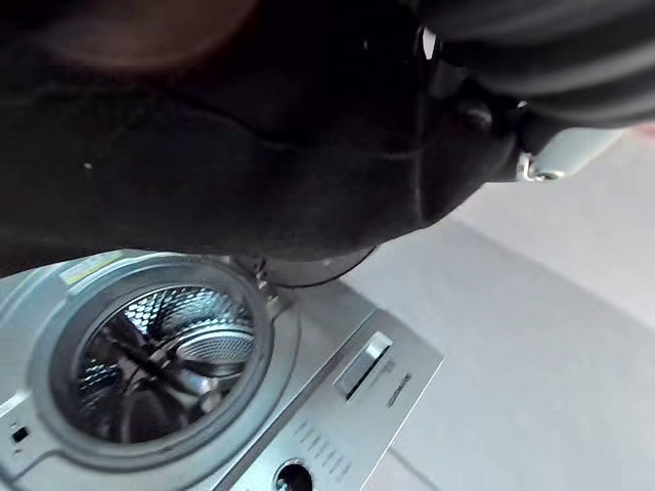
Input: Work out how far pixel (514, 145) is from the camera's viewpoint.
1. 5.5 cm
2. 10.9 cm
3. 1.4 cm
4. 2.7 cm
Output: 2
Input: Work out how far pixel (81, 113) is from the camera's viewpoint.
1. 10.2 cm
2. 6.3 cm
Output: 2
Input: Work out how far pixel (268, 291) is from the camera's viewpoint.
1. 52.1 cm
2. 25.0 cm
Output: 1
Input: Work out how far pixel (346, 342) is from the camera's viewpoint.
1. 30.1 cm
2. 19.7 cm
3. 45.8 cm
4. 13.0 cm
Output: 3
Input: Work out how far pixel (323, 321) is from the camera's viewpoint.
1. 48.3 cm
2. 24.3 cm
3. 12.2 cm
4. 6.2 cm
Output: 1
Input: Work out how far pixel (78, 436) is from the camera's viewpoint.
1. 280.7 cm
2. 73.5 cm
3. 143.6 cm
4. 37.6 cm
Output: 4
